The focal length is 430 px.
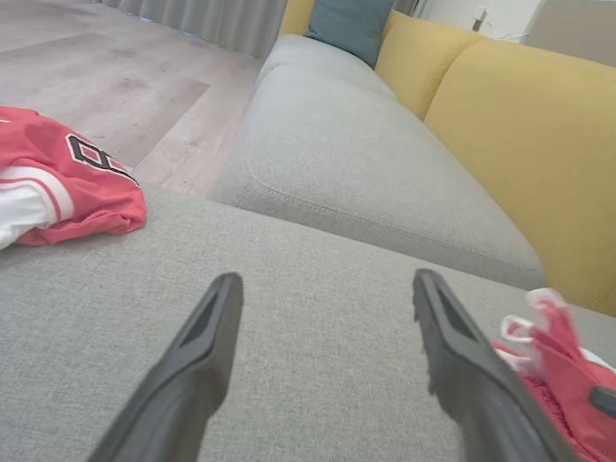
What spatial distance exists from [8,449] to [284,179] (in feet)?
1.612

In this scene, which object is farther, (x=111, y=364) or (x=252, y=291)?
(x=252, y=291)

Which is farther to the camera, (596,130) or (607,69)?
(607,69)

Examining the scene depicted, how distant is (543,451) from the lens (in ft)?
0.191

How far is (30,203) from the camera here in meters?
0.286

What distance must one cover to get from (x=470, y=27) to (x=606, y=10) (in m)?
1.039

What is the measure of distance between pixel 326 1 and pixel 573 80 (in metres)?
2.010

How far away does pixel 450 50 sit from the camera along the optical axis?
1.616m

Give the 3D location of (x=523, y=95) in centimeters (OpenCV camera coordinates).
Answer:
(52.1, -32.9, 102.8)

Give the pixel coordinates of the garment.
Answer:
[592, 433]

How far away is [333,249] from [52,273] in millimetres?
245

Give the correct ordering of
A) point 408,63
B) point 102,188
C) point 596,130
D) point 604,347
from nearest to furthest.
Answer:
point 102,188 → point 604,347 → point 596,130 → point 408,63

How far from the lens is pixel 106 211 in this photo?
1.060ft

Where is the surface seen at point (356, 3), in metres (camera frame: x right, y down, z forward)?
(0.286, -1.342, 2.567)

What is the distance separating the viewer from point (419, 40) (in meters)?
1.991

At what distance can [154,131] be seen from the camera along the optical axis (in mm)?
1538

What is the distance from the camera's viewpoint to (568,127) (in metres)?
0.835

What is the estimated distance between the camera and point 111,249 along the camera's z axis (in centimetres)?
31.8
